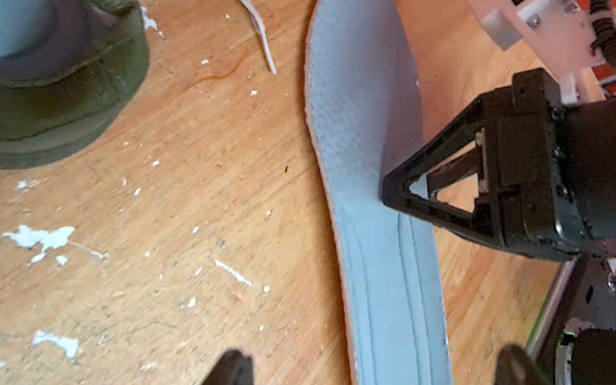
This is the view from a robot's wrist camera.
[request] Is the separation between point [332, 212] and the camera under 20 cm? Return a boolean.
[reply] false
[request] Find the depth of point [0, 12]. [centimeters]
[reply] 17.4 cm
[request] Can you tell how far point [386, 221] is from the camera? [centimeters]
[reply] 29.8 cm
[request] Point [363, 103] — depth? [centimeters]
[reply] 29.5 cm
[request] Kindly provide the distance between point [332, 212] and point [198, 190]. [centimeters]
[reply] 7.1 cm
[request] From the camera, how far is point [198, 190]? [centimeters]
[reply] 23.8 cm
